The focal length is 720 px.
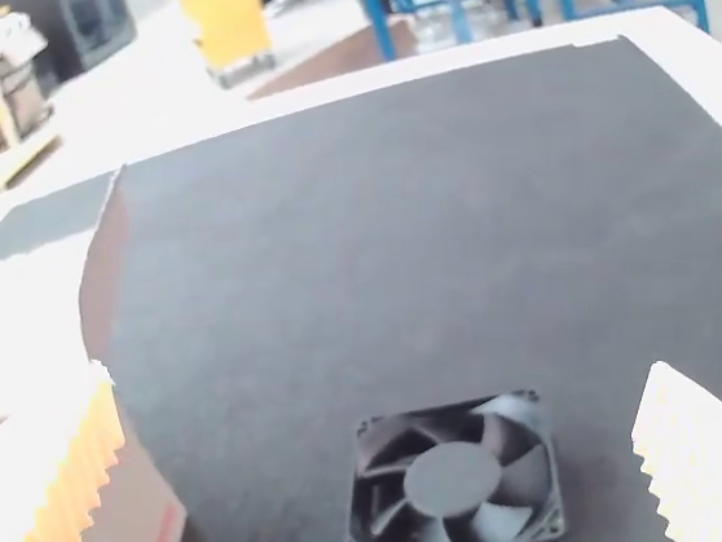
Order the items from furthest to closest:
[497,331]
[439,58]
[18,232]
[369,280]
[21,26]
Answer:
[21,26], [439,58], [18,232], [369,280], [497,331]

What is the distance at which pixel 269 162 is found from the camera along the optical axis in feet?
2.683

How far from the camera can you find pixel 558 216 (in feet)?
1.714

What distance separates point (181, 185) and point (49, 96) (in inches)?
237.00

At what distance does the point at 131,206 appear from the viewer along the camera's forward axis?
0.851m

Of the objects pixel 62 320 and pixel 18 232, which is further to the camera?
pixel 18 232

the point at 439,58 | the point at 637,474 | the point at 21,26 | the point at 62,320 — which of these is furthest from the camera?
the point at 21,26

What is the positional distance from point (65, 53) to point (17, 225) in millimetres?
5785

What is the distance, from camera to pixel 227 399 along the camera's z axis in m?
0.450

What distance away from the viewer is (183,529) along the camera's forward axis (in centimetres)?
35.7

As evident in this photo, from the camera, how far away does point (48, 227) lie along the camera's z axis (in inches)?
34.97

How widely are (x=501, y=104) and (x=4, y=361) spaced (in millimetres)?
587

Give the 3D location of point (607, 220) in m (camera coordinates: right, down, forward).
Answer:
(0.181, -0.037, 0.496)

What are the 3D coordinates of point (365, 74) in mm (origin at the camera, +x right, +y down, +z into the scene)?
(6, -300, 1055)

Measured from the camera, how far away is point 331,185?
0.701m

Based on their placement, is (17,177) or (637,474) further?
(17,177)

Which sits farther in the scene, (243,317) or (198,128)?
(198,128)

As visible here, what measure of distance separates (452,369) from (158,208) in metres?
0.509

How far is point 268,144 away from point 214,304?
14.54 inches

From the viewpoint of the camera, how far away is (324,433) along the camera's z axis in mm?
394

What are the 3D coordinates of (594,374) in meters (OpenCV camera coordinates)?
(0.127, 0.056, 0.367)

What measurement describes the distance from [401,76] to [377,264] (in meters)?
0.517

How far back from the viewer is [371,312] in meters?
0.488
